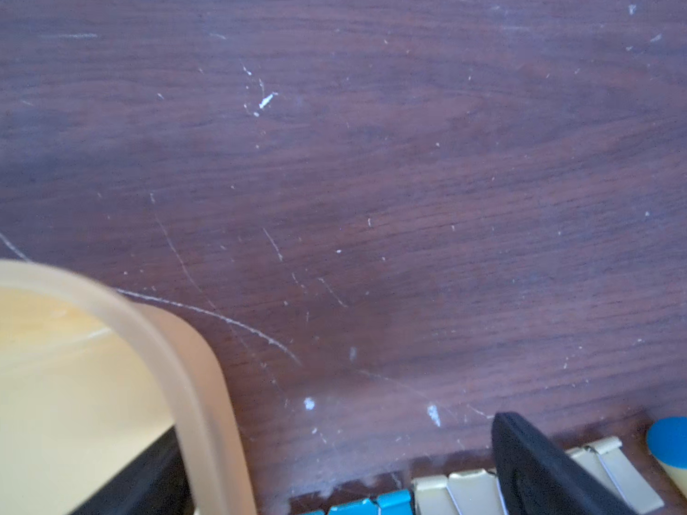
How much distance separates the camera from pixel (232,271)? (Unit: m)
It's roughly 0.143 m from the lens.
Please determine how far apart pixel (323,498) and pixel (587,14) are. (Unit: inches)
11.6 in or so.
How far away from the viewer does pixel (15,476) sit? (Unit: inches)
Maybe 4.6 in.
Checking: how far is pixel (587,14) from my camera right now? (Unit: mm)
Depth: 196 mm.
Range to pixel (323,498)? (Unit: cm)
The depth is 13.6 cm.
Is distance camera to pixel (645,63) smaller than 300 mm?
Yes.
